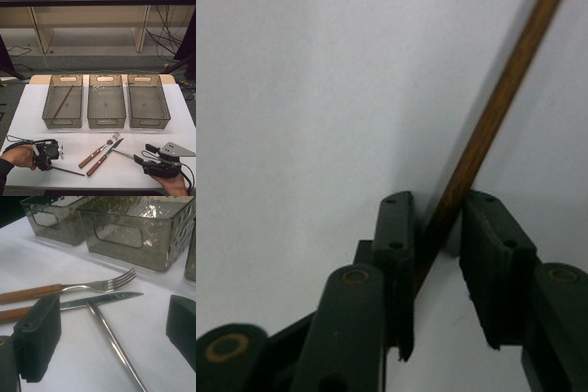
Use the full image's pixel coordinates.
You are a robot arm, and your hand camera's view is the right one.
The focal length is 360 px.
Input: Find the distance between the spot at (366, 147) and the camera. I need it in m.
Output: 0.102 m.
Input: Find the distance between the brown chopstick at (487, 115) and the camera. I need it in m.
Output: 0.097 m.
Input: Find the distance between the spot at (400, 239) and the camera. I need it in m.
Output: 0.074 m.
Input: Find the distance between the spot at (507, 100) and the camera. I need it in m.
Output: 0.094 m.
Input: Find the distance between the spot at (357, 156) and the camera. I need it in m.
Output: 0.102 m.
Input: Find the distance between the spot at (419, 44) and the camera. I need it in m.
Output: 0.092 m.
